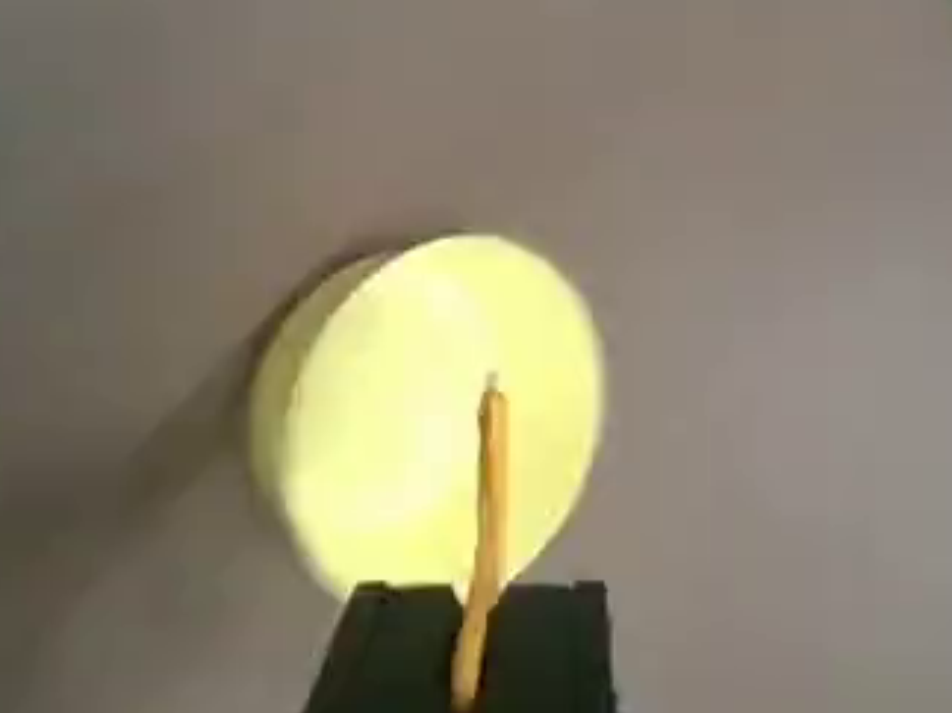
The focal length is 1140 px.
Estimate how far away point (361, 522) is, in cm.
37.0
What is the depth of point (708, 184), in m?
0.478
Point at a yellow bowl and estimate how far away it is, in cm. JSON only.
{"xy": [372, 375], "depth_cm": 37.7}
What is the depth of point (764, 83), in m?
0.494
